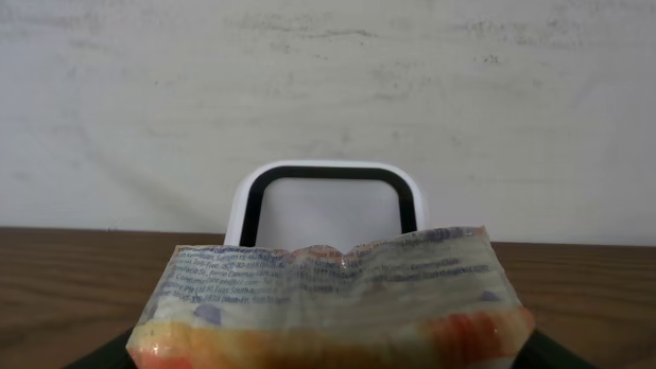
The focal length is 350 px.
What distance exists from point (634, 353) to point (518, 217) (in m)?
0.092

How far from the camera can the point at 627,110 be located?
18.5 centimetres

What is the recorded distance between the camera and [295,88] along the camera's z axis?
18.5cm

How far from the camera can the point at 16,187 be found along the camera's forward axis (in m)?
0.234

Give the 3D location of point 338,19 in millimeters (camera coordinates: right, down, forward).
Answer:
(5, -79, 165)

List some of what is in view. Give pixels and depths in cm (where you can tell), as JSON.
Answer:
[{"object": "wall", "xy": [329, 81], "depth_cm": 18.2}, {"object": "white scanner", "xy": [328, 201], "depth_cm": 15.2}, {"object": "snack packet", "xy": [329, 312]}]

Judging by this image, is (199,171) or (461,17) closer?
(461,17)

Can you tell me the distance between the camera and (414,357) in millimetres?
59

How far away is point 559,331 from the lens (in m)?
0.193

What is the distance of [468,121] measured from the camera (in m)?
0.193

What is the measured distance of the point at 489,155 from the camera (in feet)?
0.671

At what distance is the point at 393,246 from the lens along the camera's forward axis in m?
0.078

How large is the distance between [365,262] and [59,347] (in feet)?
0.651

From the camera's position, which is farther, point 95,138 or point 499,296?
point 95,138

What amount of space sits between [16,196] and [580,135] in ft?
1.201

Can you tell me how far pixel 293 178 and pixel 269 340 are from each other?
4.09 inches

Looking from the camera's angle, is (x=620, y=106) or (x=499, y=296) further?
(x=620, y=106)

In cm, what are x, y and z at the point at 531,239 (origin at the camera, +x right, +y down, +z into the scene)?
(14.7, 3.9, 24.5)
